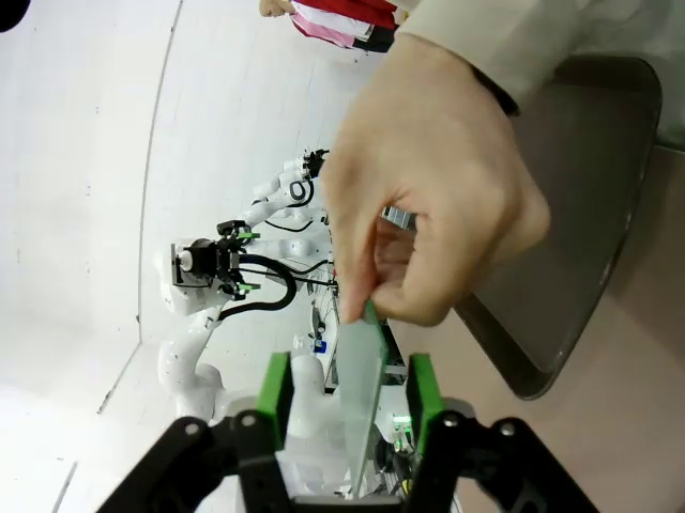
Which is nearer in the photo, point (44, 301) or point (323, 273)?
point (323, 273)

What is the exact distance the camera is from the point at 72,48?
246.6 cm

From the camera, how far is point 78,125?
9.058 ft

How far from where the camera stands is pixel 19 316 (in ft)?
11.036

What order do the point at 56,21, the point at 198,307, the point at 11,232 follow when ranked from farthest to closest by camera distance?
the point at 11,232 > the point at 56,21 > the point at 198,307

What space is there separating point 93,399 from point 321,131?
10.470ft

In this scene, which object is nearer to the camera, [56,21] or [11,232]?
[56,21]

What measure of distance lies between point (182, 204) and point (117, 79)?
1325mm

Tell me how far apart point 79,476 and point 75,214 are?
2.412 meters

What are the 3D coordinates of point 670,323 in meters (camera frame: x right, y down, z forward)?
(0.316, 0.055, 0.268)

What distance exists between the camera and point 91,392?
294.0 cm

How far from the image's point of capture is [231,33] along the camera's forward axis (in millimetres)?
2651

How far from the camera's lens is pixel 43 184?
9.581 ft

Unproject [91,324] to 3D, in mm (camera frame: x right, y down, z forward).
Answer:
(-2787, 642, 3590)

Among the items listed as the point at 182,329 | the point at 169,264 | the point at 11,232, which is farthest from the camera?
the point at 11,232

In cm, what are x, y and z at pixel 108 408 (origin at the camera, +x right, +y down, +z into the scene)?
(-212.4, 129.4, 286.0)

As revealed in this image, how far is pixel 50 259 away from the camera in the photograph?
10.625 ft

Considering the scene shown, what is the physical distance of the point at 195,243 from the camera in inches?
27.82

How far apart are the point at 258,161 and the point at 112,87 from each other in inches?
60.71

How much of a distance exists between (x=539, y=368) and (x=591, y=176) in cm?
16.7

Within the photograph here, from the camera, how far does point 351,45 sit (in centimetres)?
218.5

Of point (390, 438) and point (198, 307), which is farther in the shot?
point (390, 438)

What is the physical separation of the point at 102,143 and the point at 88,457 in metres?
2.719
